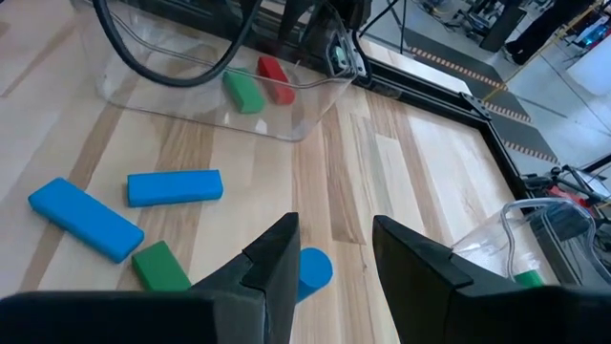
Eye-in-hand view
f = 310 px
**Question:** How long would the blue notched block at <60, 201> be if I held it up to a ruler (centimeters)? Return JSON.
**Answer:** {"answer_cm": 7.7}

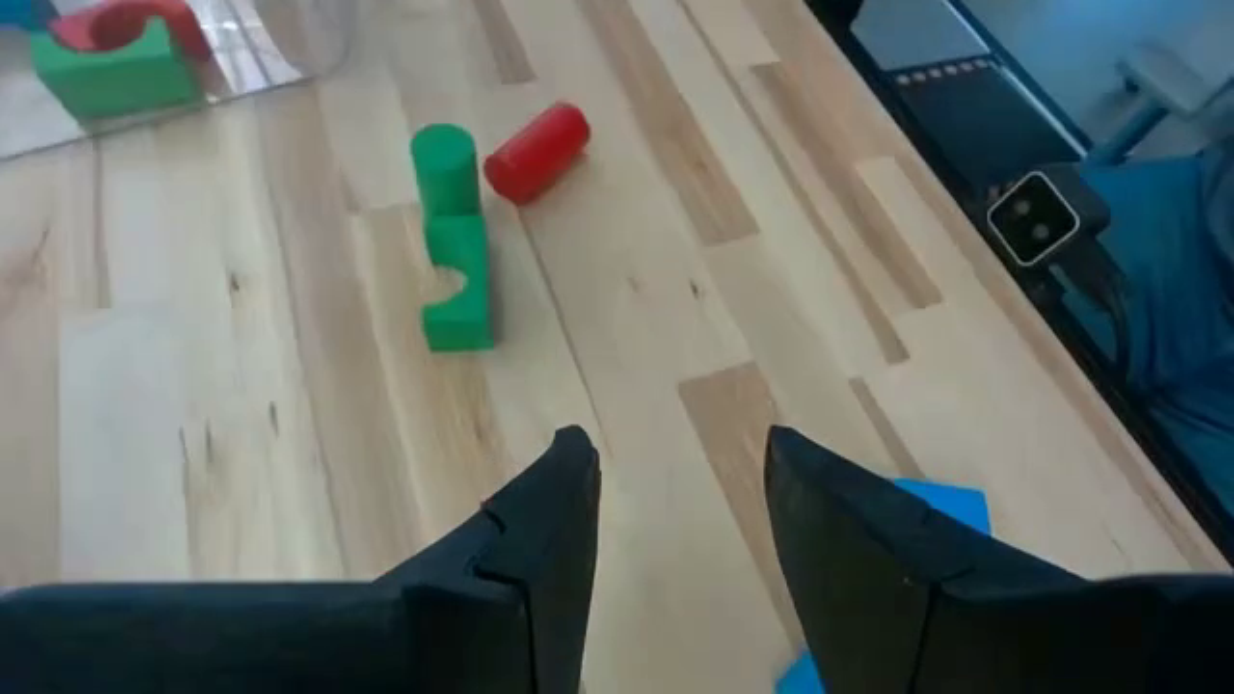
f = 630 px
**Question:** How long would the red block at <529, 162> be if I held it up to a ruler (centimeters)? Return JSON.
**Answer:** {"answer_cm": 6.5}

